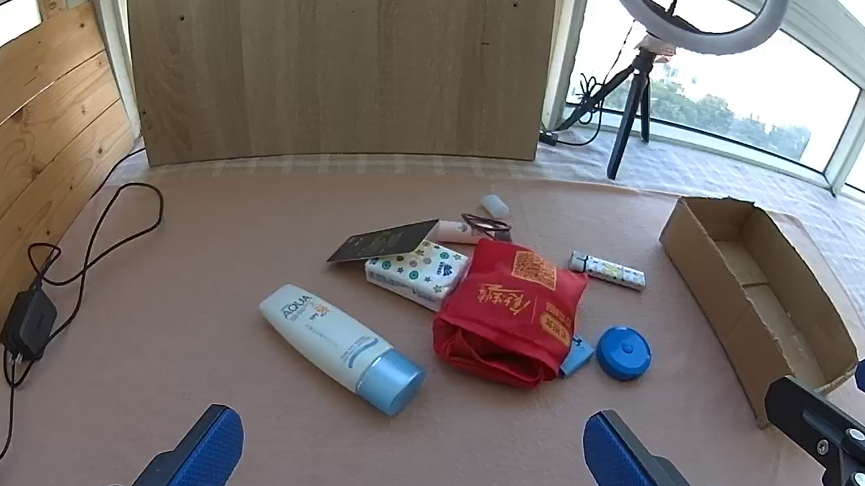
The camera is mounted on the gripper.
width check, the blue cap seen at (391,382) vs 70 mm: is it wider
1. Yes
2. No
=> 2
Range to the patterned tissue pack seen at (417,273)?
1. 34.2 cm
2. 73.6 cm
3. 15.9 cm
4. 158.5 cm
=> 1
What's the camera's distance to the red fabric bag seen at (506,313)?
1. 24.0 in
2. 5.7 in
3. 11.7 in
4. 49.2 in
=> 3
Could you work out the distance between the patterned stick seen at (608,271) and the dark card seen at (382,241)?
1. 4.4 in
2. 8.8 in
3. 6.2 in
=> 2
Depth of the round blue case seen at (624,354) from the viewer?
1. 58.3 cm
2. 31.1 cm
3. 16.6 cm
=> 2
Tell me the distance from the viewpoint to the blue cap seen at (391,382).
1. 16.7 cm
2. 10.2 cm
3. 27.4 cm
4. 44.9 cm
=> 3
